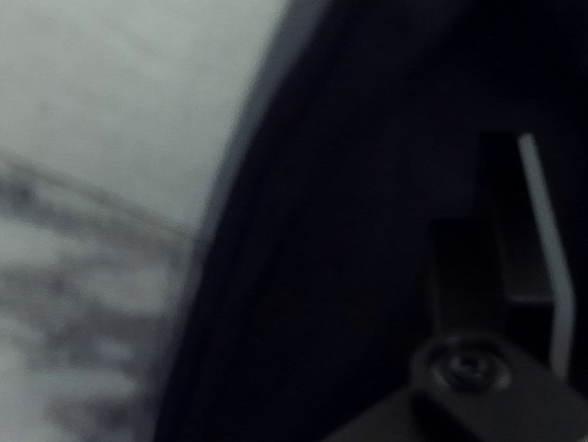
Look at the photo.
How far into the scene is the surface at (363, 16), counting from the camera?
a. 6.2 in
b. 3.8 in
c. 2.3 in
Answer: a. 6.2 in
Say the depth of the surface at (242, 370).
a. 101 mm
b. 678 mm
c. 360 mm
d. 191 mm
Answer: d. 191 mm
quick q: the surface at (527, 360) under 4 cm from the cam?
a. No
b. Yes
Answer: a. No
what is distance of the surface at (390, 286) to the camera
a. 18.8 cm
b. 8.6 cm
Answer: a. 18.8 cm
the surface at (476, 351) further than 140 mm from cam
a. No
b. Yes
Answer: a. No
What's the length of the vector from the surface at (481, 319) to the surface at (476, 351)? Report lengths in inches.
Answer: 0.4 in
